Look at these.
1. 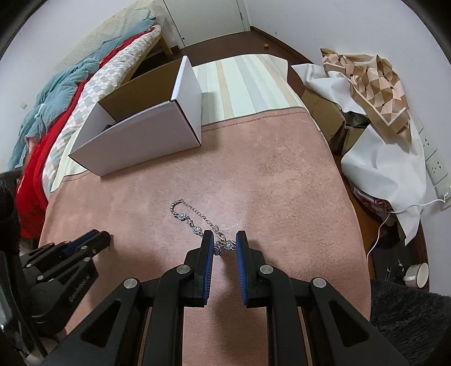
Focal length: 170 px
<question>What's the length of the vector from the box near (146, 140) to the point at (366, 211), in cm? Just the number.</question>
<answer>70.1</answer>
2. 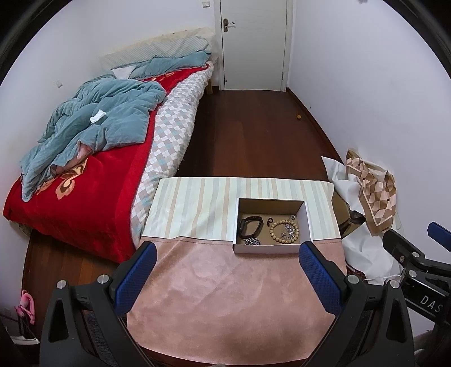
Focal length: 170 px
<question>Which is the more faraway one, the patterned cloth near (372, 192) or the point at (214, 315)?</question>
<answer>patterned cloth near (372, 192)</answer>
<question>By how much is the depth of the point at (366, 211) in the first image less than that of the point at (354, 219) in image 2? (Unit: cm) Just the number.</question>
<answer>23.7</answer>
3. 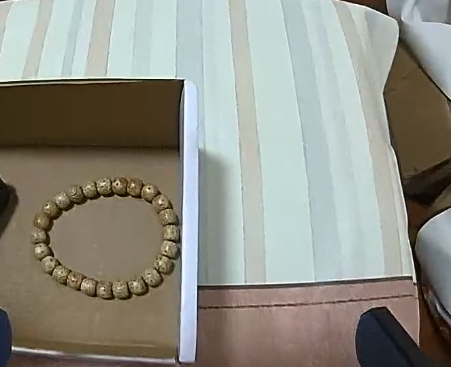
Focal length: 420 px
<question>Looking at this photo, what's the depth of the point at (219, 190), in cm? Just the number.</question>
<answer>24.3</answer>
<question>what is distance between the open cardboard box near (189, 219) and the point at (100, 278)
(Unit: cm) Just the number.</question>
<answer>8.6</answer>
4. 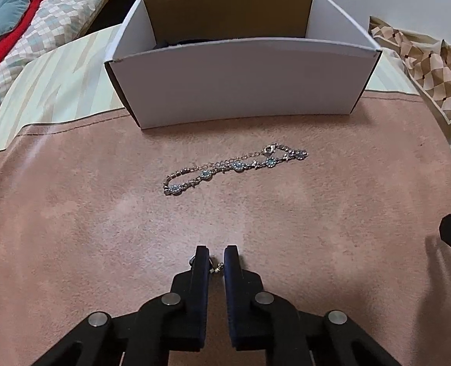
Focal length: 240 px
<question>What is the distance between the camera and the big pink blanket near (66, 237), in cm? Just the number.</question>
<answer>14.2</answer>
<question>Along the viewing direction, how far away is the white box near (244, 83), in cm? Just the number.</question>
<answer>14.8</answer>
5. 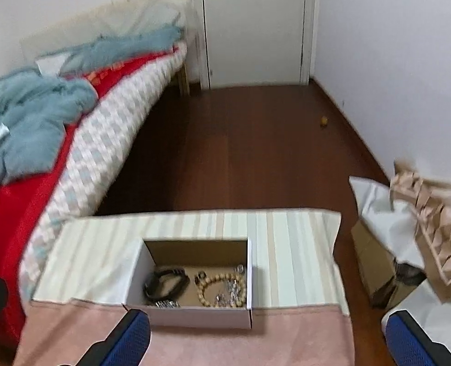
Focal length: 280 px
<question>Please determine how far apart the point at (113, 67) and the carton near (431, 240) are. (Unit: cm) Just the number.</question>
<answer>186.2</answer>
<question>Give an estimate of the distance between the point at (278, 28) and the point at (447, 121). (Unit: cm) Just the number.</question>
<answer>177.2</answer>
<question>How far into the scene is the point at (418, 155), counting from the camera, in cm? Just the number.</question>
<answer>92.2</answer>
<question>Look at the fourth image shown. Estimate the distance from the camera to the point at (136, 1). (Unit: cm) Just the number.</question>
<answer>16.2</answer>
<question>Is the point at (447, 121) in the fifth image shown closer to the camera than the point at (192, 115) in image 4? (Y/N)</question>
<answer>N</answer>
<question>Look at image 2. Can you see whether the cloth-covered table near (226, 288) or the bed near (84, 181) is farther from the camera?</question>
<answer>bed</answer>
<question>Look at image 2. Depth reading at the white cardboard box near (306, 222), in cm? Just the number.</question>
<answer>38.9</answer>
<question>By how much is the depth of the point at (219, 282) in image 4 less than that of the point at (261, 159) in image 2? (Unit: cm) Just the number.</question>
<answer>113.2</answer>
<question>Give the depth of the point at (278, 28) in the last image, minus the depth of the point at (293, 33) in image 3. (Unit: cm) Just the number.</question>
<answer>180.7</answer>
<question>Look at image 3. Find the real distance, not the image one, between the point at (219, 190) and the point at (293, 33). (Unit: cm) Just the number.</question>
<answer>13.2</answer>
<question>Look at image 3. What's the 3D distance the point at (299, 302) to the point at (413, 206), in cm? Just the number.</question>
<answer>59.3</answer>
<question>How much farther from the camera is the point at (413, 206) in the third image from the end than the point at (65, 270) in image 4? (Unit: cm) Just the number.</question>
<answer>59.9</answer>
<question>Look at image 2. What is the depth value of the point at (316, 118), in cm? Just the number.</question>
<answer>144.6</answer>
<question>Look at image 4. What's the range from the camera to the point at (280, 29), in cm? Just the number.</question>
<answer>21.6</answer>
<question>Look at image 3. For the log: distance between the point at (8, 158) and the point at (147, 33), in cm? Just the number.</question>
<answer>12.7</answer>
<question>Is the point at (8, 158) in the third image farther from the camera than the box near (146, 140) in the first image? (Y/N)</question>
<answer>Y</answer>
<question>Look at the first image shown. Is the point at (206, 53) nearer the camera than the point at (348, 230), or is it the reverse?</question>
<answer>point at (348, 230)</answer>
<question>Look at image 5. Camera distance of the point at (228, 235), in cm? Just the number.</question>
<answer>52.8</answer>
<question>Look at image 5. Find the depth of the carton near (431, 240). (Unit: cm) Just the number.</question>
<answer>69.5</answer>
